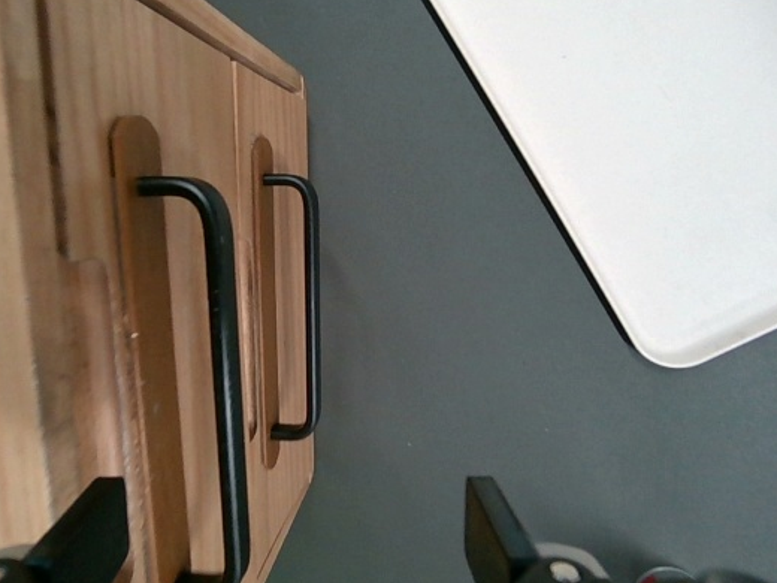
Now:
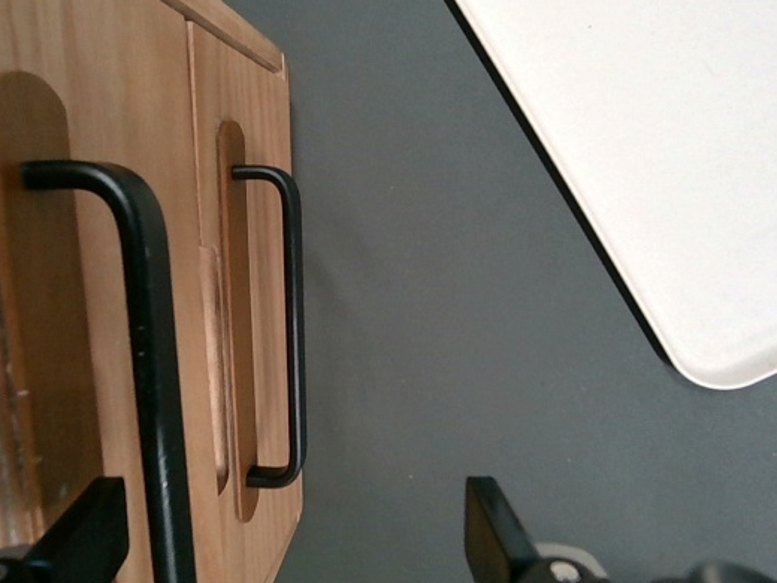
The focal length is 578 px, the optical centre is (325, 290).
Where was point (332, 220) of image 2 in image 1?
[342, 219]
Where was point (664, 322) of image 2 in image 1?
[628, 309]
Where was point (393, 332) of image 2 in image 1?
[395, 317]
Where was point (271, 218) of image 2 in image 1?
[291, 217]
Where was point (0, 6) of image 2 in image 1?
[123, 71]
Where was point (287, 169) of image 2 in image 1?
[305, 176]
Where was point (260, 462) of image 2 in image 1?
[281, 420]
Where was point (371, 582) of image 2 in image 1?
[373, 538]
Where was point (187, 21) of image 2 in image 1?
[232, 61]
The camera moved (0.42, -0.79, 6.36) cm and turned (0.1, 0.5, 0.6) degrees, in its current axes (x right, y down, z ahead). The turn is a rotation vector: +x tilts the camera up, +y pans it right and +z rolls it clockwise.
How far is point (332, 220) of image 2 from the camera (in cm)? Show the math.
In image 1: (342, 219)
Lens distortion: small
With the camera's turn undone = (342, 219) rotated by (-0.1, -0.5, -0.6) degrees = (336, 220)
Shift in x = 336 - 332 = 4 px, too small to triangulate
Depth by eye ≈ 41.0 cm
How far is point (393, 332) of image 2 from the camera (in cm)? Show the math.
In image 1: (395, 317)
Lens distortion: small
With the camera's turn undone = (395, 317) rotated by (-0.1, -0.5, -0.6) degrees = (390, 317)
Shift in y = 317 - 332 = -15 px
Pixels from centre = 317 - 290 = 27 px
Depth = (focal length × move down - pixels from centre × move ahead) / shift = (578 × (-0.79) - 27 × 6.36) / (-15) = (-456.62 - 171.72) / (-15) = -628.34 / (-15) = 41.9 cm
